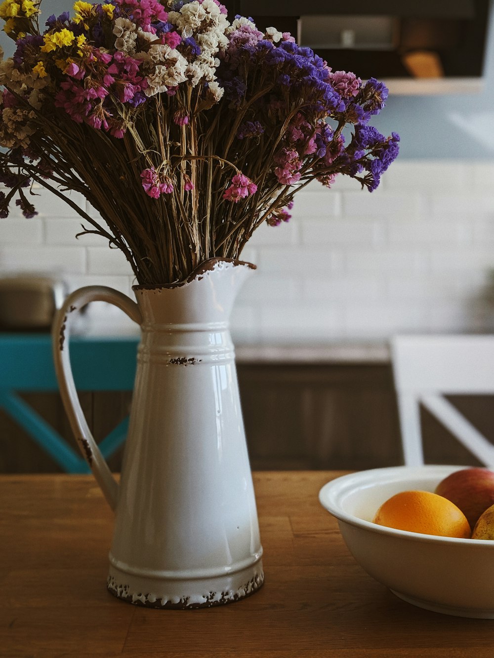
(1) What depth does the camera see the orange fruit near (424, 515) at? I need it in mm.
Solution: 861 mm
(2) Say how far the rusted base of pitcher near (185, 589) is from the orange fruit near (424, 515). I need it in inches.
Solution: 8.4 in
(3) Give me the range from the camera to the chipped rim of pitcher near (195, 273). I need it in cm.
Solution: 88.7 cm
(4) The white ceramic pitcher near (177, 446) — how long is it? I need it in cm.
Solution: 28.0 cm
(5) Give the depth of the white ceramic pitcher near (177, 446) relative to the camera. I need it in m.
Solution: 0.896 m
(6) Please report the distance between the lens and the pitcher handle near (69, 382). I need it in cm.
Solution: 94.8 cm
